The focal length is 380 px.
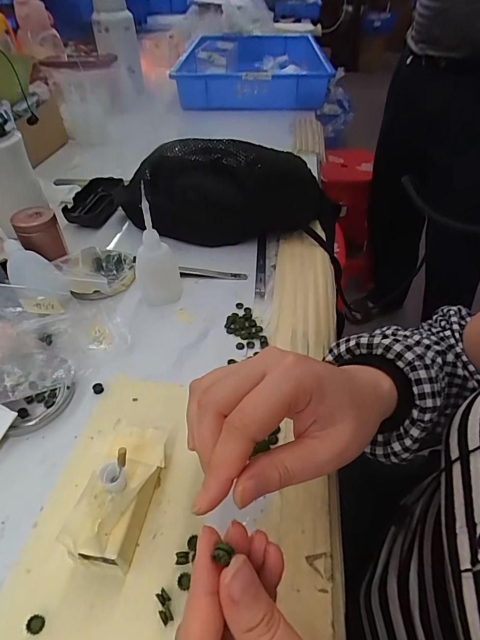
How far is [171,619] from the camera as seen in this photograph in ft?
0.694

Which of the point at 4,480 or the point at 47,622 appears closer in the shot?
the point at 47,622

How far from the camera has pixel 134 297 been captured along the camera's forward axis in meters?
0.401

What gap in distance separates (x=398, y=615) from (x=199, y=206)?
432 mm

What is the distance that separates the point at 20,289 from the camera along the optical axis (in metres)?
0.339

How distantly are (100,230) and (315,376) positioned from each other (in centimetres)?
42.4

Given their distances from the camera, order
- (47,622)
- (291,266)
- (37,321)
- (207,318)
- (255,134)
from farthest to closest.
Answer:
(255,134), (291,266), (207,318), (37,321), (47,622)

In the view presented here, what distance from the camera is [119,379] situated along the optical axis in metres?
0.332

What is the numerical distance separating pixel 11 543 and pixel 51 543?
2.6 cm

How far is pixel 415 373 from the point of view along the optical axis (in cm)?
26.1

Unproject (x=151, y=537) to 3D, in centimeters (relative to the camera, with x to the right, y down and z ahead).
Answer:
(-5.7, 14.1, 24.4)

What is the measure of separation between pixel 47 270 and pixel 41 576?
0.269 metres

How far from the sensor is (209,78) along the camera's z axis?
795mm

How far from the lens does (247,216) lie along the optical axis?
45.7 centimetres

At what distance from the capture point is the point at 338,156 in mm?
1474

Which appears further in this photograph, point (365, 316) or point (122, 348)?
point (365, 316)

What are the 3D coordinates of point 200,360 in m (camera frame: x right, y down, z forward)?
(-0.038, 0.038, 0.352)

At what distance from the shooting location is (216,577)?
152 millimetres

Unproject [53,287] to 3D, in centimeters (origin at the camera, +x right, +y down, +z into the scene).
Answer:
(-18.5, -3.2, 37.2)

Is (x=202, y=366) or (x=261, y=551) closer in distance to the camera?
(x=261, y=551)

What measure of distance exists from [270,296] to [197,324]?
85mm

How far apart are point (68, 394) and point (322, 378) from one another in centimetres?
22.6

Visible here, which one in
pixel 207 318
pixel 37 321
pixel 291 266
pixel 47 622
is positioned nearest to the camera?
pixel 47 622
